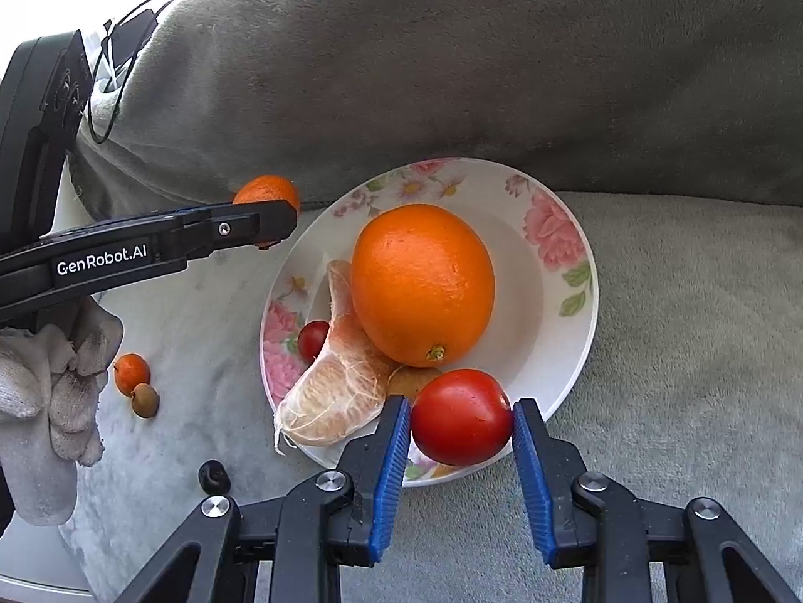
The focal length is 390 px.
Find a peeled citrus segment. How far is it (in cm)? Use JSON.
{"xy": [336, 378], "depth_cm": 15.7}
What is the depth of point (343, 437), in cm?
14.9
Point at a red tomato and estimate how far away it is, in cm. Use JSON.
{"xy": [461, 416], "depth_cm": 10.7}
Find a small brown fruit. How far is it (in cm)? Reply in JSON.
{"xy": [408, 380], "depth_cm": 16.7}
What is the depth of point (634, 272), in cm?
18.6
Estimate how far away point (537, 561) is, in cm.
13.8
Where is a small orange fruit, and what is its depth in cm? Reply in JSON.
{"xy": [130, 371], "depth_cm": 24.7}
